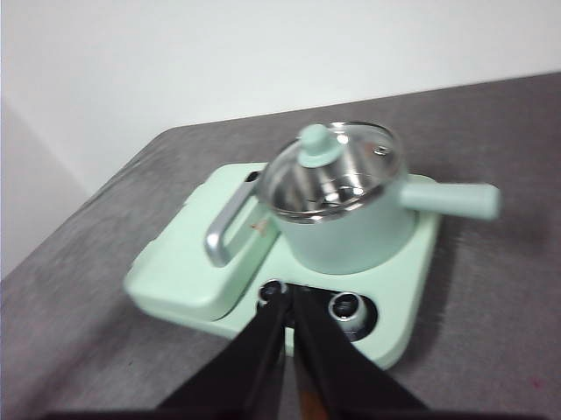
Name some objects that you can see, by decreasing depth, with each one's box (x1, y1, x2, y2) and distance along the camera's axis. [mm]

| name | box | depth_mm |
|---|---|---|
| mint green toy stove | [124, 164, 440, 368] | 462 |
| clear pot lid | [257, 122, 402, 223] | 399 |
| mint green pot | [205, 122, 501, 275] | 382 |

